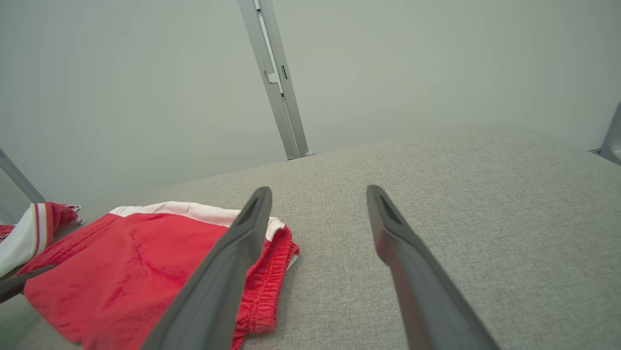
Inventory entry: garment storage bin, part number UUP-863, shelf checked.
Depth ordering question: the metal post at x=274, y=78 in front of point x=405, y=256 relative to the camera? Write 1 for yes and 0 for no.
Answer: 0
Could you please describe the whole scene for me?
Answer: A grey, speckled flat surface stretches out in front of pale walls, with a slotted metal post standing at the back. Some red and white fabric lies on the left side, and two grey gripper fingers reach in from the bottom of the view.
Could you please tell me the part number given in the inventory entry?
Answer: The part number is UUP-863.
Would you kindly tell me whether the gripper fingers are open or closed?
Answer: They are open.
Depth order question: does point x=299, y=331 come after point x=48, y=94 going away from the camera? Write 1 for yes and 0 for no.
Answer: 0
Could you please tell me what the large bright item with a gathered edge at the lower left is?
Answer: It is a piece of red fabric with a white band, which looks like a garment.
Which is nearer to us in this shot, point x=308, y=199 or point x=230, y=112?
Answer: Point x=308, y=199.
